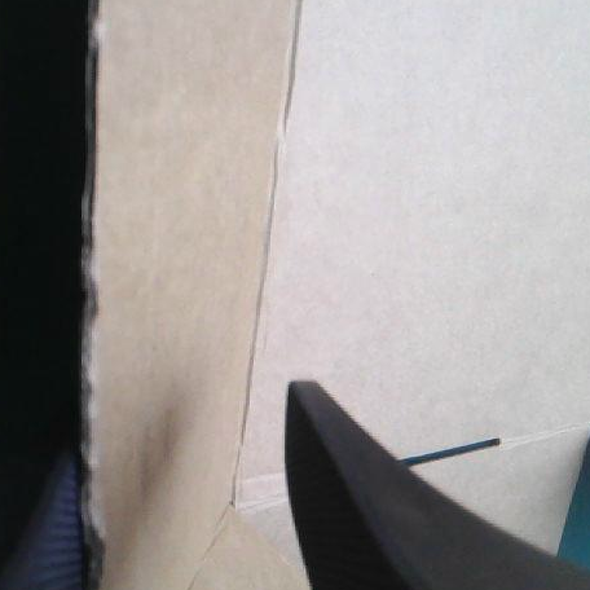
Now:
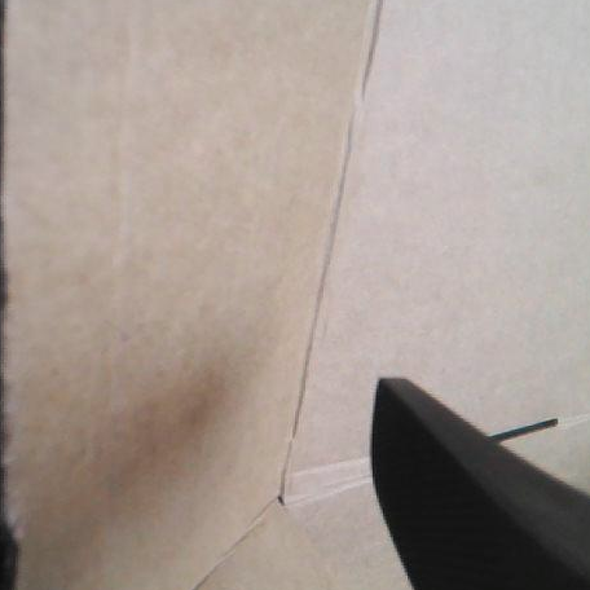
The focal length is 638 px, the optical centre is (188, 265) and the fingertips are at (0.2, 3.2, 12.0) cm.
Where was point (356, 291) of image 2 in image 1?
[292, 307]
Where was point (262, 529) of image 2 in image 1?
[225, 533]
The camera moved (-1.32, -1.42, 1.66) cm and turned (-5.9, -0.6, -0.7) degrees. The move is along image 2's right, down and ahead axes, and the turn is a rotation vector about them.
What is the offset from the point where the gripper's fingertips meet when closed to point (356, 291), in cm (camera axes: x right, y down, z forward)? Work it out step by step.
In image 1: (292, 307)
Lens distortion: small
With the camera's turn undone = (292, 307) rotated by (5.9, 0.6, 0.7) degrees = (299, 243)
Shift in x = 299 - 356 = -57 px
Pixels from centre = 299 - 188 = 111 px
Depth = (focal length · move right - pixels from centre · move ahead) / shift = (638 · (-1.32) - 111 · 1.66) / (-57) = (-842.16 - 184.26) / (-57) = -1026.42 / (-57) = 18.0 cm
Right of the camera = (x - centre x) · depth / focal length = (356 - 188) · 18.0 / 638 = 4.7 cm
Down from the camera = (y - centre y) · depth / focal length = (291 - 265) · 18.0 / 638 = 0.7 cm
From the fingertips = (right, down, depth) - fingertips = (4.7, 0.7, 18.0) - (0.2, 3.2, 12.0) = (4.5, -2.5, 6.0) cm
Would the fingertips close on that exact spot? no
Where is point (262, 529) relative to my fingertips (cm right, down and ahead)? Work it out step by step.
In image 1: (225, 533)
Lens distortion: small
With the camera's turn undone = (225, 533) rotated by (5.9, 0.6, 0.7) degrees = (227, 459)
Shift in y = 459 - 529 = -70 px
Pixels from centre = 459 - 265 = 194 px
Depth = (focal length · move down - pixels from centre · move ahead) / shift = (638 · (-1.42) - 194 · 1.66) / (-70) = (-905.96 - 322.04) / (-70) = -1228 / (-70) = 17.5 cm
Right of the camera = (x - centre x) · depth / focal length = (262 - 188) · 17.5 / 638 = 2.0 cm
Down from the camera = (y - centre y) · depth / focal length = (529 - 265) · 17.5 / 638 = 7.2 cm
From the fingertips = (right, down, depth) - fingertips = (2.0, 7.2, 17.5) - (0.2, 3.2, 12.0) = (1.8, 4.0, 5.5) cm
Would the fingertips close on that exact spot? no
